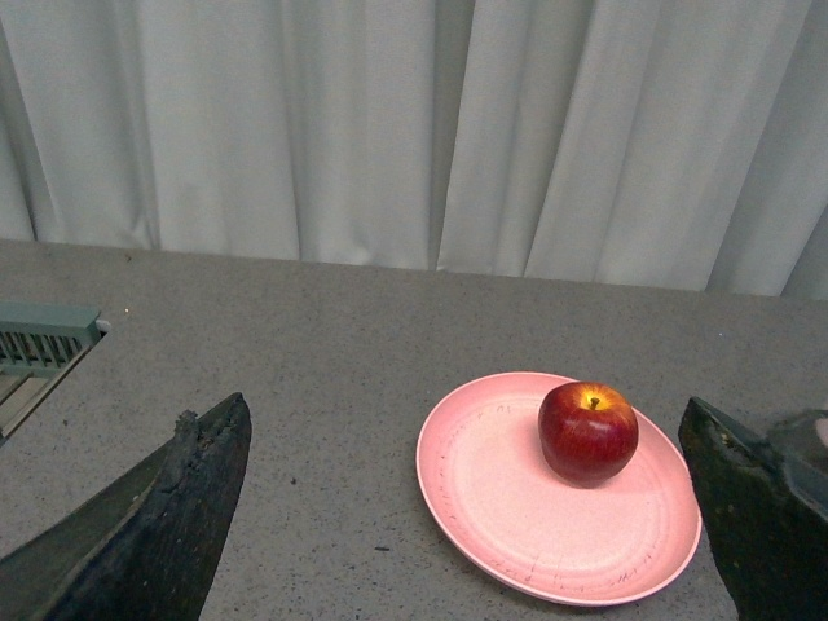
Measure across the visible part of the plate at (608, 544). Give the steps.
Real size ≈ 21.9 cm
Edge pixels: (423, 425), (691, 554)
Apparent size = √((691 − 423)² + (554 − 425)²) = 297 px
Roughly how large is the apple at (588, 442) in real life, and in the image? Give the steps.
Real size ≈ 8.3 cm
Edge pixels: (588, 382), (588, 485)
Apparent size = 485 − 382 = 103 px
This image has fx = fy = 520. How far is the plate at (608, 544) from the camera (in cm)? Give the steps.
Distance = focal length × real size / apparent size = 520 × 21.9 / 297 = 38.3 cm
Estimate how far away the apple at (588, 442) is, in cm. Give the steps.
Distance = focal length × real size / apparent size = 520 × 8.3 / 103 = 41.9 cm
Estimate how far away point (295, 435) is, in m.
0.47
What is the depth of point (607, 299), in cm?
70.5
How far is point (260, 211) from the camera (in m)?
0.71
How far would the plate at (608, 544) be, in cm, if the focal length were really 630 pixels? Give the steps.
Distance = focal length × real size / apparent size = 630 × 21.9 / 297 = 46.5 cm
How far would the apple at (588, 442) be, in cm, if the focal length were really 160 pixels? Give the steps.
Distance = focal length × real size / apparent size = 160 × 8.3 / 103 = 12.9 cm
